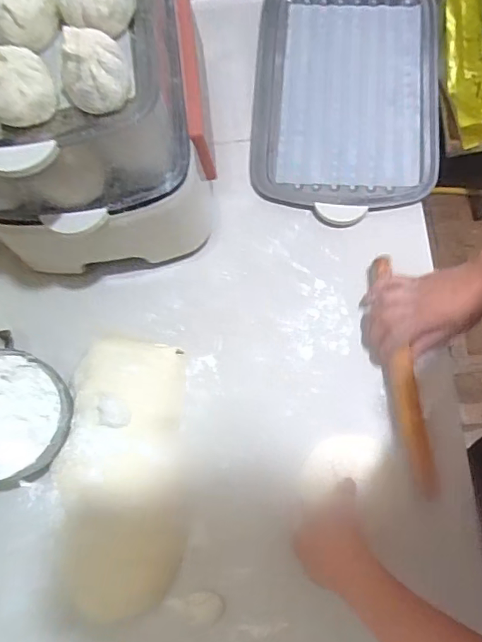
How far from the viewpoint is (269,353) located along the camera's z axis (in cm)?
56.7

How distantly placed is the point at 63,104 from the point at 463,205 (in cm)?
138.3

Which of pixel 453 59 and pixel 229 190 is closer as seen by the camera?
pixel 229 190

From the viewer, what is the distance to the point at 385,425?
0.499m

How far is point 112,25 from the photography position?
482mm

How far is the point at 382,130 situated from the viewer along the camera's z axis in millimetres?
673

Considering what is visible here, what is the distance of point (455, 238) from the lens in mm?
1486

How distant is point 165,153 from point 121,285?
17.8cm

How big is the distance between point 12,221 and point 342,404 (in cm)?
39.3

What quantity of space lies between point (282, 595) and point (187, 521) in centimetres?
12.9

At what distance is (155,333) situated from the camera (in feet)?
1.967

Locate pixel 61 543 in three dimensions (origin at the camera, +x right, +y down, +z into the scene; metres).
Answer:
(-0.172, 0.223, 0.466)

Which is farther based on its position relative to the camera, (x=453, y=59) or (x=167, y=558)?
(x=453, y=59)

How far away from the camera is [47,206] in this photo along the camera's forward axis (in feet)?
1.779

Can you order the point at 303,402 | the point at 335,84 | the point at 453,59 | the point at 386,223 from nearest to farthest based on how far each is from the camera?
the point at 303,402 → the point at 386,223 → the point at 335,84 → the point at 453,59

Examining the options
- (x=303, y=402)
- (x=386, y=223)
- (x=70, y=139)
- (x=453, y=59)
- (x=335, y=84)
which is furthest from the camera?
(x=453, y=59)

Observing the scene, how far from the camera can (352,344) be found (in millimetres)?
552

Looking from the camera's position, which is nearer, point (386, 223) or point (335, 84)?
point (386, 223)

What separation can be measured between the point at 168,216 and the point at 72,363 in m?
0.208

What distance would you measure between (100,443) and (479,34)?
1459mm

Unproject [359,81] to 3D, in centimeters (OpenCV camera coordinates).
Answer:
(17.1, -31.5, 71.1)

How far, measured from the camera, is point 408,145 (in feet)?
2.148

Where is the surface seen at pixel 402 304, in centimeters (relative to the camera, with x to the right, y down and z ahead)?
(17.8, -1.2, 50.6)
